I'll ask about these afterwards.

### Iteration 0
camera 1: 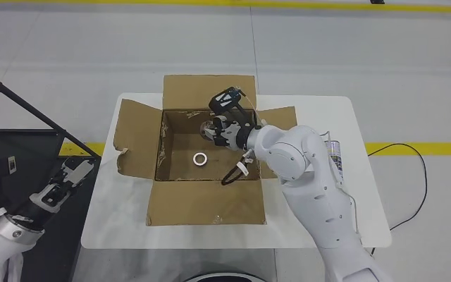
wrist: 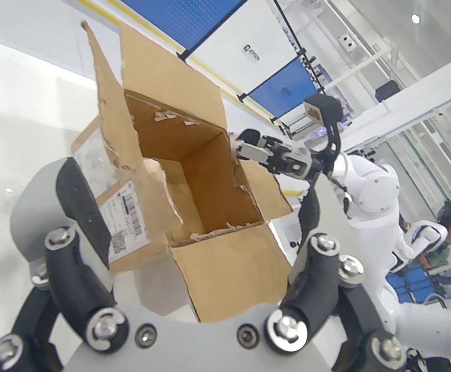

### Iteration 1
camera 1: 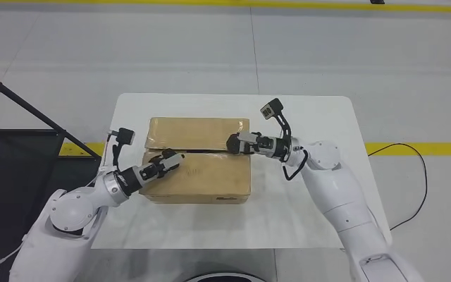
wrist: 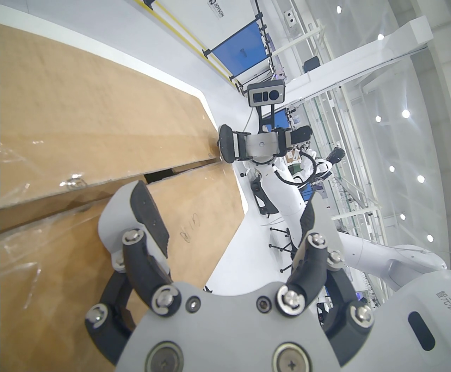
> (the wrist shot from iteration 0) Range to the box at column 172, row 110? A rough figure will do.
~42 centimeters
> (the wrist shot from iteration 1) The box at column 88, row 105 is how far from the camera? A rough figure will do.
~12 centimeters
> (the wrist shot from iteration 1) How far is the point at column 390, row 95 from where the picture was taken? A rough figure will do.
~454 centimeters
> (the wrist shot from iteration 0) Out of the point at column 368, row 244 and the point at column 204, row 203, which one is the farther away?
the point at column 204, row 203
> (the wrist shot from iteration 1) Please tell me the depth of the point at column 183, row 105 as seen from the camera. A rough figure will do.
~24 centimeters
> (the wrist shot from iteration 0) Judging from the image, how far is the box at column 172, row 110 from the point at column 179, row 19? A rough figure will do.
~236 centimeters
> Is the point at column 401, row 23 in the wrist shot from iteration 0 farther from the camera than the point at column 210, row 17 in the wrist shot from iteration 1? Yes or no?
yes
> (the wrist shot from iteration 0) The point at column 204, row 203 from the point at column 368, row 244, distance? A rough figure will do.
~34 centimeters
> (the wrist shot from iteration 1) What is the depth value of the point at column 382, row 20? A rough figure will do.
~348 centimeters
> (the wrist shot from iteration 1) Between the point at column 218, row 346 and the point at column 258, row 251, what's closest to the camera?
the point at column 218, row 346
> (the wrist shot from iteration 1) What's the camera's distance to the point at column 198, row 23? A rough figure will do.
~228 centimeters
